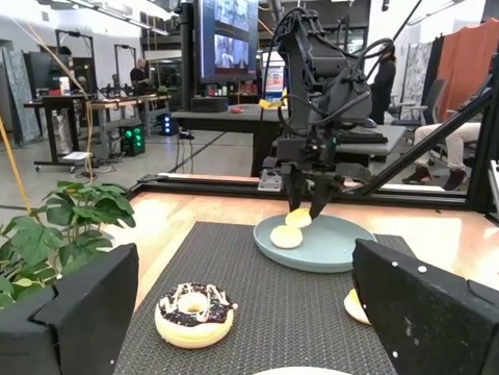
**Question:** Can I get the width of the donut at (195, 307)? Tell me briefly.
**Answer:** 8.0 centimeters wide.

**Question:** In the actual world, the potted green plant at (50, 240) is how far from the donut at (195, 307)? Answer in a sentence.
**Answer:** My estimate is 17.1 centimeters.

